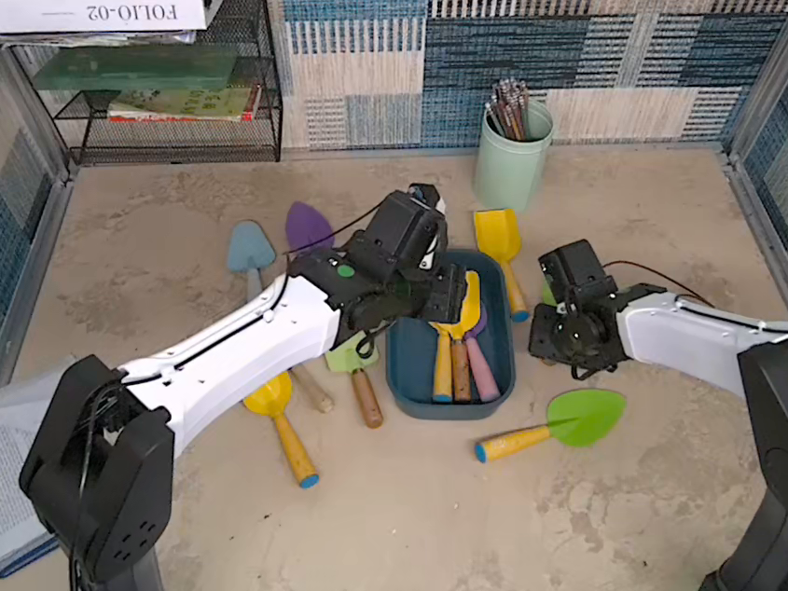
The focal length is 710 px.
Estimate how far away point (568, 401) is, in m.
0.94
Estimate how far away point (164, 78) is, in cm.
95.4
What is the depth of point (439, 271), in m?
0.77
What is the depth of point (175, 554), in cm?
82.9
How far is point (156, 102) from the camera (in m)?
1.02
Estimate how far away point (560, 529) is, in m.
0.84
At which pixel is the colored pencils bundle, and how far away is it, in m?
(508, 103), 1.054 m
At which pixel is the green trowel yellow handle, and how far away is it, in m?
(578, 419), 0.924 m
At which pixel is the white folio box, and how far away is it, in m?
(86, 4), 0.802 m
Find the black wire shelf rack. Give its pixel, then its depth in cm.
(212, 96), 104.3 cm
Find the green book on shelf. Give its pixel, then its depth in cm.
(67, 70), 101.1 cm
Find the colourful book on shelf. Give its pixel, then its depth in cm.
(216, 103), 102.5 cm
